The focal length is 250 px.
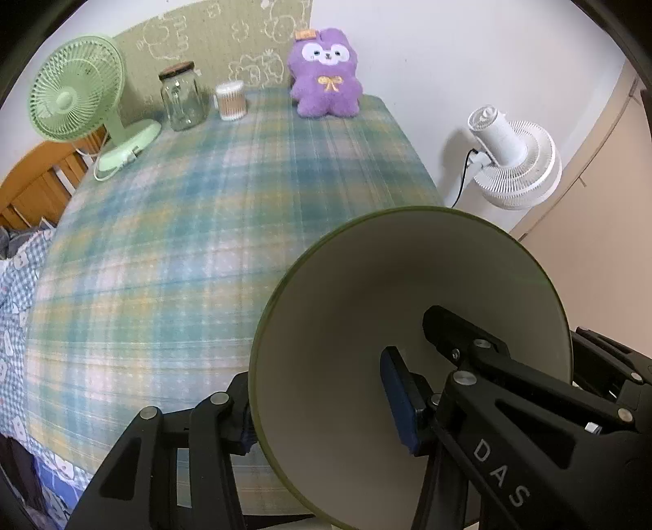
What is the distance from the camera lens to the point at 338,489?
0.070m

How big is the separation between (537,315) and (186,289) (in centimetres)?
28.8

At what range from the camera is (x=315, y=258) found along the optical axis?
0.298ft

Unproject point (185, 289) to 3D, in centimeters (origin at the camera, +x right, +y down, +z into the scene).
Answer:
(-15.2, 0.5, 23.6)

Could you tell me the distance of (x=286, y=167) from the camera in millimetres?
325

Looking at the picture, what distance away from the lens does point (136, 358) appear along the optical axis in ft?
0.648

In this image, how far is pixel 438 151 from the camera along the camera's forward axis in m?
0.660

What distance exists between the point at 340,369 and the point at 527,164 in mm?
658

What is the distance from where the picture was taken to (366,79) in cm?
44.2

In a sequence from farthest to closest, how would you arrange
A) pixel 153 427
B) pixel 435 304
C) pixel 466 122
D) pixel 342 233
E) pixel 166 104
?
1. pixel 466 122
2. pixel 166 104
3. pixel 435 304
4. pixel 342 233
5. pixel 153 427

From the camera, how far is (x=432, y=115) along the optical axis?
1.768 ft

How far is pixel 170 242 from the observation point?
259 mm

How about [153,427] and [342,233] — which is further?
[342,233]

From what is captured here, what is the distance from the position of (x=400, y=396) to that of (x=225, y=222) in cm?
27.0

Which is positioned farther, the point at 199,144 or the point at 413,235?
the point at 199,144

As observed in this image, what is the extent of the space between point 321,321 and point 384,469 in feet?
0.245

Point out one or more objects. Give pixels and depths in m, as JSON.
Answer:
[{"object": "plaid tablecloth", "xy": [183, 245], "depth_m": 0.258}]

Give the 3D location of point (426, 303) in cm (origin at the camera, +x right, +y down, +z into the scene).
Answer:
(4.9, 1.0, 12.0)
